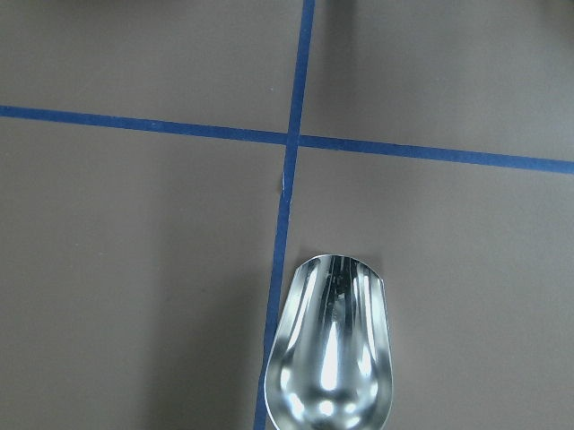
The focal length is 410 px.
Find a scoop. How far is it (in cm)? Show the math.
Location: (332, 359)
Endpoints: (273, 342), (389, 342)
Apparent size = 389 − 273 = 116 px
Real size ≈ 9.2 cm
Distance from the camera = focal length × real size / apparent size = 410 × 9.2 / 116 = 32.5 cm
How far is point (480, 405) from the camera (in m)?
0.345
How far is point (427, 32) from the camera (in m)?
0.349
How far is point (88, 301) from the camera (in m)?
0.368
